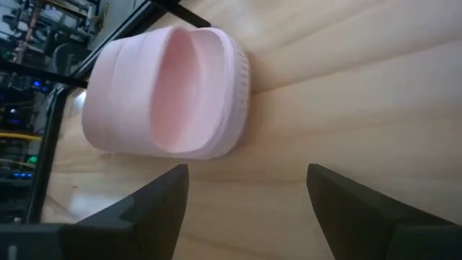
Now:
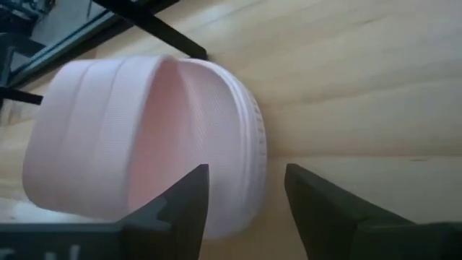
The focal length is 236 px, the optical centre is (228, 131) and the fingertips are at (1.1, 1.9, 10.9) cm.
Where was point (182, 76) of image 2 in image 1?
[193, 43]
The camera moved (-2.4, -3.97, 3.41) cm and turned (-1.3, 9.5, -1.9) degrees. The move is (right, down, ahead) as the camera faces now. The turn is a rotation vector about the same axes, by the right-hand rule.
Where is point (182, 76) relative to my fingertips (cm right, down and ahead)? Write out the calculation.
Same point in image 1: (193, 43)
Lens distortion: small
Corrected for the turn = (193, 43) rotated by (1.3, -9.5, 1.9) degrees = (154, 31)
Parallax in y = 31 - 76 = -45 px
Pixels from centre = 31 - 131 = -100 px
Depth = (focal length * move down - pixels from centre * move ahead) / parallax = (236 * (-3.97) - (-100) * 3.41) / (-45) = (-936.92 - (-341)) / (-45) = -595.92 / (-45) = 13.2 cm
Right of the camera = (x - centre x) * depth / focal length = (182 - 228) * 13.2 / 236 = -2.6 cm
Down from the camera = (y - centre y) * depth / focal length = (76 - 131) * 13.2 / 236 = -3.1 cm
Offset = (right, down, depth) - fingertips = (-2.6, -3.1, 13.2) - (1.1, 1.9, 10.9) = (-3.7, -5.0, 2.3) cm
Between the fingers? no
